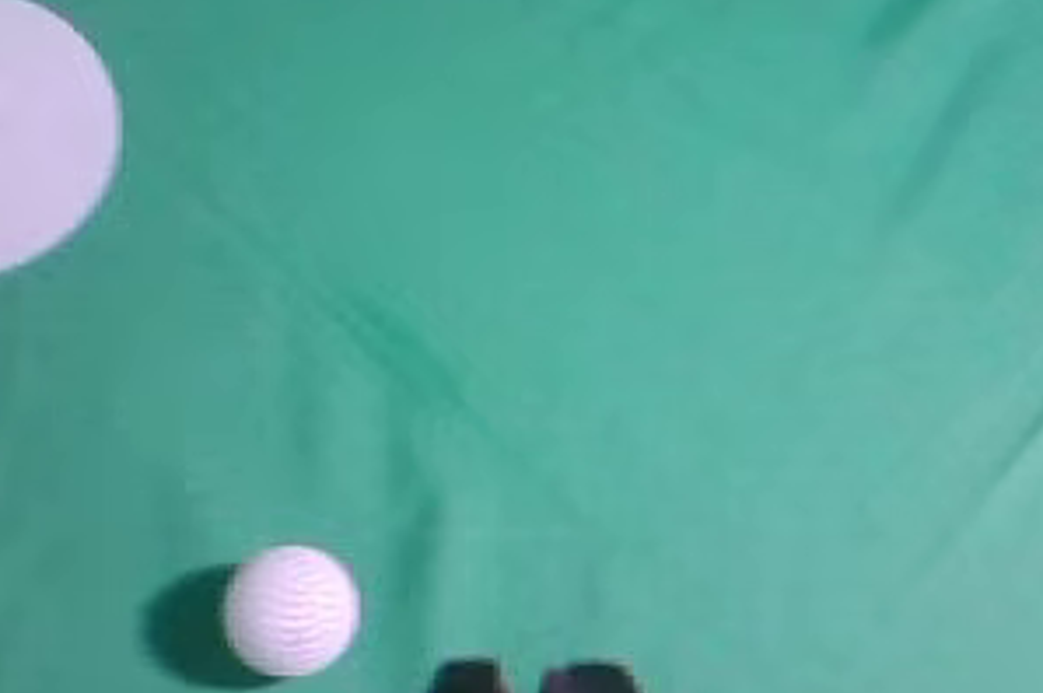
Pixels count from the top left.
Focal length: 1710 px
How wide does the hand have to open to take the white dimpled ball? Measure in m. -> 0.040
What is the depth value of the white dimpled ball? Measure in m. -> 0.522
